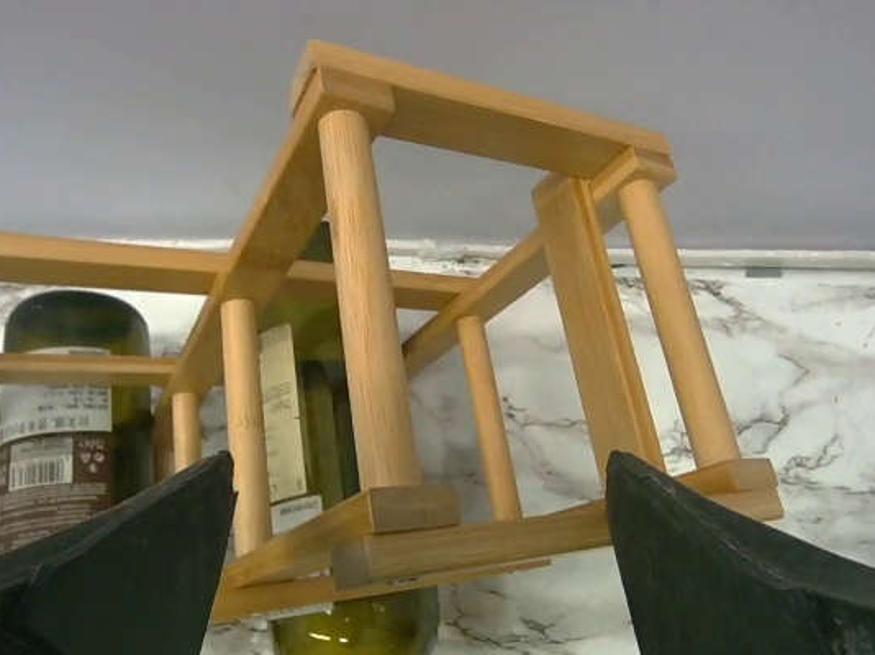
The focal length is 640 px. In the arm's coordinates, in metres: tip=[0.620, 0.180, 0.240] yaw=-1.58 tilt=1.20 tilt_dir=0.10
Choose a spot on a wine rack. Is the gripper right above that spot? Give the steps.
Wine rack: pixel (395, 536)
Going straight down, the gripper lands at: (417, 468)
Offset right in the image ≈ 0.001 m
Offset up in the image ≈ -0.017 m
Image right, in the arm's axes = (cos(yaw), sin(yaw)) = (cos(-1.58), sin(-1.58)) = (-0.009, -1.000)
Image up, in the arm's axes = (-sin(yaw), cos(yaw)) = (1.000, -0.009)
Move = offset right × image right + offset up × image up = 0.001 × (-0.009, -1.000) + (-0.017) × (1.000, -0.009) = (-0.017, -0.001) m
Target = tip + move = (0.620, 0.180) + (-0.017, -0.001) = (0.603, 0.179) m
Length of the move = √((-0.017)² + (-0.001)²) = 0.017 m
Lined up (within 0.02 m)? 0.017 < 0.02, so yes
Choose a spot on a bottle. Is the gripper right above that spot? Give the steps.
Bottle: pixel (74, 454)
Going straight down, the gripper lands at: (417, 468)
Offset right in the image ≈ -0.217 m
Offset up in the image ≈ 0.041 m
Image right, in the arm's axes = (cos(yaw), sin(yaw)) = (cos(-1.58), sin(-1.58)) = (-0.009, -1.000)
Image up, in the arm's axes = (-sin(yaw), cos(yaw)) = (1.000, -0.009)
Move = offset right × image right + offset up × image up = -0.217 × (-0.009, -1.000) + 0.041 × (1.000, -0.009) = (0.043, 0.217) m
Target = tip + move = (0.620, 0.180) + (0.043, 0.217) = (0.663, 0.397) m
Length of the move = √(0.043² + 0.217²) = 0.221 m
Lined up (within 0.02 m)? 0.221 ≥ 0.02, so no
